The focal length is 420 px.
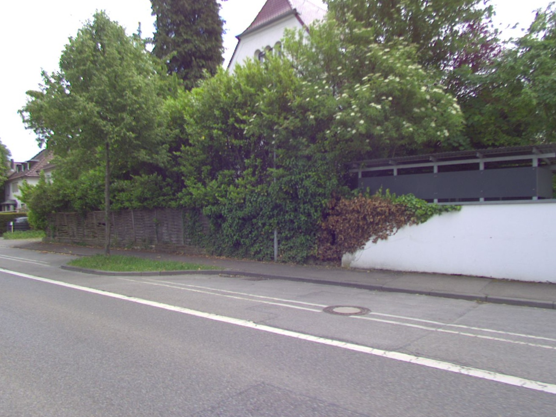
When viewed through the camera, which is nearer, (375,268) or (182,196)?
(375,268)

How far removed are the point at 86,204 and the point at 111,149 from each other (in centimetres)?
663

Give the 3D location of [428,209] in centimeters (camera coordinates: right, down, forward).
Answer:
(348, 3, 987)

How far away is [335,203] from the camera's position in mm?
11258

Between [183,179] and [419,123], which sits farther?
[183,179]

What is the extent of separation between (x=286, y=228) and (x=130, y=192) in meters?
8.97

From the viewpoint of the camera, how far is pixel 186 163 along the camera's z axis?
15914 mm

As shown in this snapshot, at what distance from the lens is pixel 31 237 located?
3157cm

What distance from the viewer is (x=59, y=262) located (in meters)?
15.6

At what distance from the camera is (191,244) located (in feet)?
51.9

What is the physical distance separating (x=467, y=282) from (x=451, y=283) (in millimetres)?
416

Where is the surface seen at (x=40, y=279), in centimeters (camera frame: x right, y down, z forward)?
(-622, 181, 1078)

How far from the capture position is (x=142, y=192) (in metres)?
17.3

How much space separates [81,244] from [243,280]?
563 inches

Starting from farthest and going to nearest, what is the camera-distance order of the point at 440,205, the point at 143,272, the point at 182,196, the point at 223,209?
1. the point at 182,196
2. the point at 223,209
3. the point at 143,272
4. the point at 440,205

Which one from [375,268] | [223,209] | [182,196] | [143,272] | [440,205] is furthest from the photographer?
[182,196]

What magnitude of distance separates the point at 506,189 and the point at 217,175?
918 cm

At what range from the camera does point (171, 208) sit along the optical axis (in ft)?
54.8

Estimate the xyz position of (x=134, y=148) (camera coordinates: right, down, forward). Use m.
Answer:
(-4.88, -1.97, 14.14)

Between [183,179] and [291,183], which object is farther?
[183,179]

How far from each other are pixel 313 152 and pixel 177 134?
6.32 metres

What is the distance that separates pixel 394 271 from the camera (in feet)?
34.3

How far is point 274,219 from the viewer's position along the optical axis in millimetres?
12591
